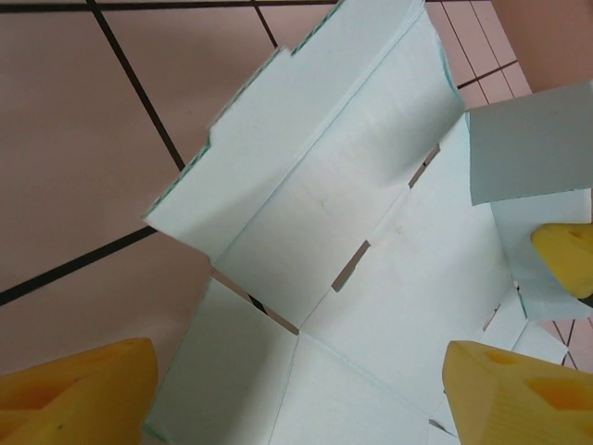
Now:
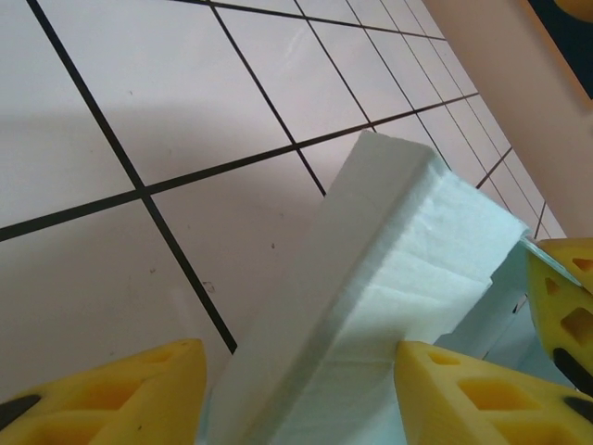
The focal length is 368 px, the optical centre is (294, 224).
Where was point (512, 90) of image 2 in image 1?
[555, 57]
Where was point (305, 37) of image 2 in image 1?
hidden
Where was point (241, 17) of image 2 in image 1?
[282, 13]
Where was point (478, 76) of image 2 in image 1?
[520, 40]
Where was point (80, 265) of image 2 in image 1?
[160, 271]
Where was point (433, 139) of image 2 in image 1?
hidden
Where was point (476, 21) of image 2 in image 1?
out of view
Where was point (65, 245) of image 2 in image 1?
[149, 255]
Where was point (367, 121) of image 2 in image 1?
hidden
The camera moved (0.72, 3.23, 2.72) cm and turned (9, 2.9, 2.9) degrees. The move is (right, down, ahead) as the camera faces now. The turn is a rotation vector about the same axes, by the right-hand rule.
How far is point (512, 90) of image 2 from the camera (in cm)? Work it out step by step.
Same point in image 1: (555, 57)
Lens distortion: small
Without the rotation = (555, 57) rotated by (-9, -2.9, -2.9) degrees = (508, 115)
Disparity in y = 115 - 90 = 25 px
Pixels from centre = 115 - 224 = -109 px
Depth = (focal length * move down - pixels from centre * move ahead) / disparity = (368 * 3.23 - (-109) * 2.72) / 25 = (1188.64 - (-296.48)) / 25 = 1485.12 / 25 = 59.4 cm
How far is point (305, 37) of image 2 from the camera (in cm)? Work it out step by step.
Same point in image 1: hidden, so can't triangulate
Estimated depth ~ 27.6 cm
